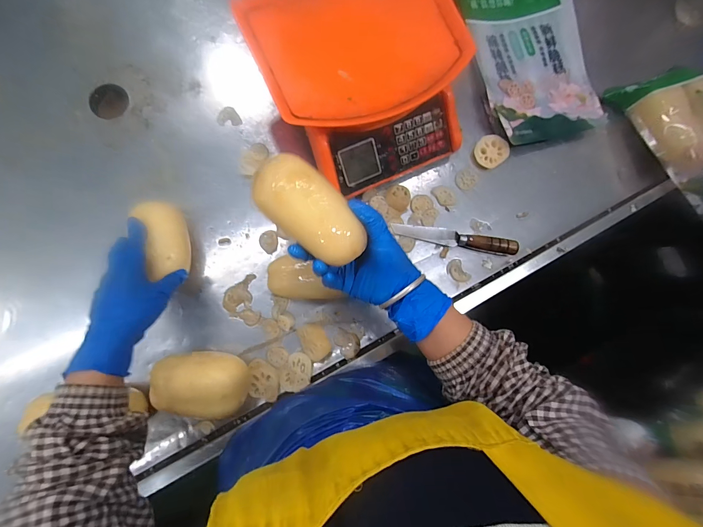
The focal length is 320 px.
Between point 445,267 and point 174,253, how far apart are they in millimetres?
407

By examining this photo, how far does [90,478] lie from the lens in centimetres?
28.6

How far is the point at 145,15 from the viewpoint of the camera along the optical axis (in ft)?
1.745

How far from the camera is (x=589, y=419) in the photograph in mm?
292

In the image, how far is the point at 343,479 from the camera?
0.191m

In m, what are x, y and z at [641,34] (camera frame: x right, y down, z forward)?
(0.637, -0.503, 0.711)

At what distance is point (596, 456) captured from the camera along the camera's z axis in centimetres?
24.8

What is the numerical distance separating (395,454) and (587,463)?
161mm

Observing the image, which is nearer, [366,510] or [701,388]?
[366,510]

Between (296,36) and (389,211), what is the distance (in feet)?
0.893

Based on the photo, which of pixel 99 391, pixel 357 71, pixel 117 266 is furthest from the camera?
pixel 357 71

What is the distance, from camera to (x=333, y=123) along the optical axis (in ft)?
1.403

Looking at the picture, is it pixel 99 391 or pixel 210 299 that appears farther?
pixel 210 299

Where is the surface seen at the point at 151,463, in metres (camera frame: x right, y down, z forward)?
(-0.276, 0.276, 0.448)

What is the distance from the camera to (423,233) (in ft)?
1.738

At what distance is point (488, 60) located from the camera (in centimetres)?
57.2

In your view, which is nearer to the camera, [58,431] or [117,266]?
[58,431]

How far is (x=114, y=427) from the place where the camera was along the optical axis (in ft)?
0.999

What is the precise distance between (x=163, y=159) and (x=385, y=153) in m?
0.346

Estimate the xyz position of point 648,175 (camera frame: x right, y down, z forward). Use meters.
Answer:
(0.534, -0.159, 0.583)

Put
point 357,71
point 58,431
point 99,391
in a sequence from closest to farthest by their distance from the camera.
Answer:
1. point 58,431
2. point 99,391
3. point 357,71

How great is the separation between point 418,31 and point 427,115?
11.0cm

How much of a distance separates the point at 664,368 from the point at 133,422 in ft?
2.841
